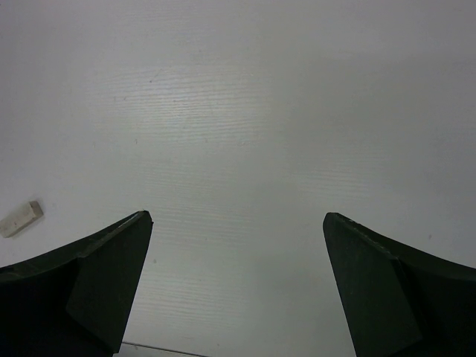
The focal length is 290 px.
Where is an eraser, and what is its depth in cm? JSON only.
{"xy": [22, 217], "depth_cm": 33.5}
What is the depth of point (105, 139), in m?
0.33
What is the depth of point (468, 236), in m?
0.26
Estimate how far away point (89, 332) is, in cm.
9.1
